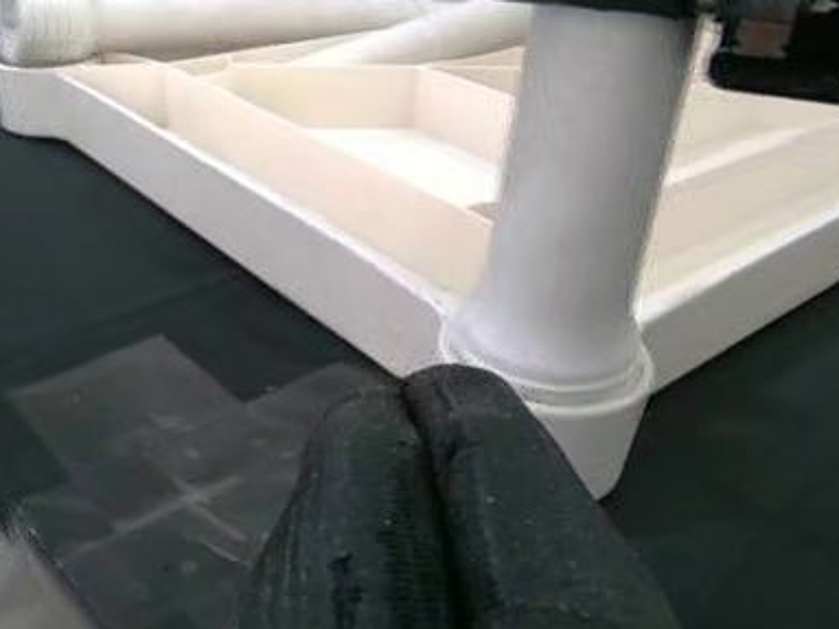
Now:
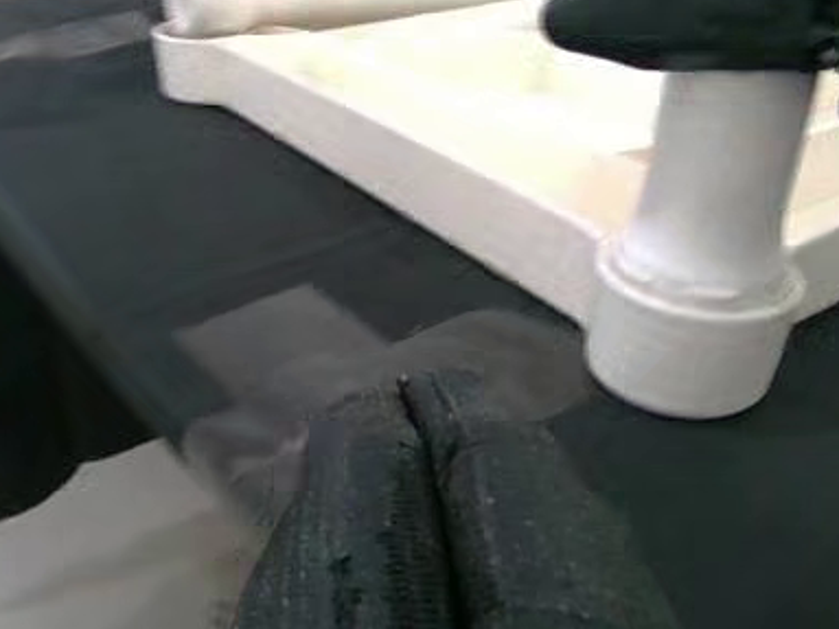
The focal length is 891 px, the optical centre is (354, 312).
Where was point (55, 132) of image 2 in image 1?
out of view
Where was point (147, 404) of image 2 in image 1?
out of view
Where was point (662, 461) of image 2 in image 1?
hidden
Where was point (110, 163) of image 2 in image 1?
out of view
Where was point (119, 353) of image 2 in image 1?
out of view
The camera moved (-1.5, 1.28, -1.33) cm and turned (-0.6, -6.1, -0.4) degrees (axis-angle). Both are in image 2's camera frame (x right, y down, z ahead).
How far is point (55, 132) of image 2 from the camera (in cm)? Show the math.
In image 1: out of view, so can't triangulate
Estimated depth ≈ 40.4 cm
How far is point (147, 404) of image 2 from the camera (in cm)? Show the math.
In image 1: out of view, so can't triangulate
Estimated depth ≈ 24.2 cm
